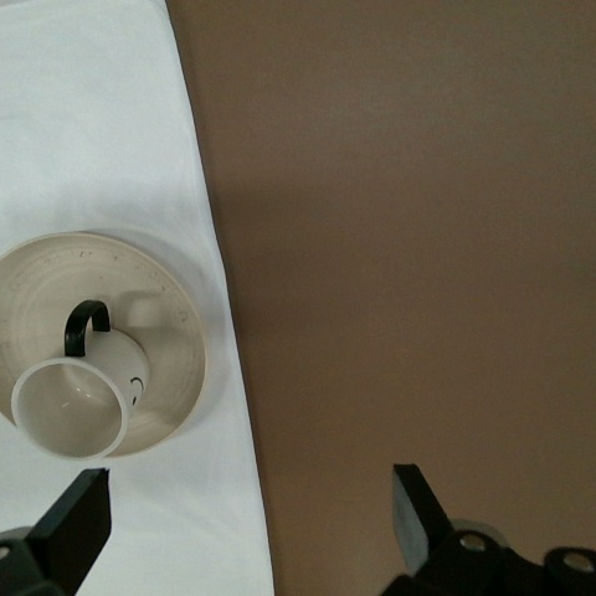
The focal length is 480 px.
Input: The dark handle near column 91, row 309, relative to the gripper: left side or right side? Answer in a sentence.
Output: The lateral correction needed for the dark handle near column 91, row 309 is to the left.
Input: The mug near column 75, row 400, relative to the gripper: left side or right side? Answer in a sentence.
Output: The lateral correction needed for the mug near column 75, row 400 is to the left.
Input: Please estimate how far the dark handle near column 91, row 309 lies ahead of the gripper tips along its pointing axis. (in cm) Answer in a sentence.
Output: Ignoring sideways offset, the dark handle near column 91, row 309 is ahead of the fingertips along the gripper's axis by 24.9 centimeters.
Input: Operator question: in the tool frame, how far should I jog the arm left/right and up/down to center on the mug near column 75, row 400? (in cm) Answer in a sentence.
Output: Move the gripper 19.6 centimeters to the left and 7.8 centimeters down.
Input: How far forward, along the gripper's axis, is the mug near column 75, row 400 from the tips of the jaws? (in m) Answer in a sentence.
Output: Projected onto the approach axis, the distance from the fingertips to the mug near column 75, row 400 comes to 0.312 meters.
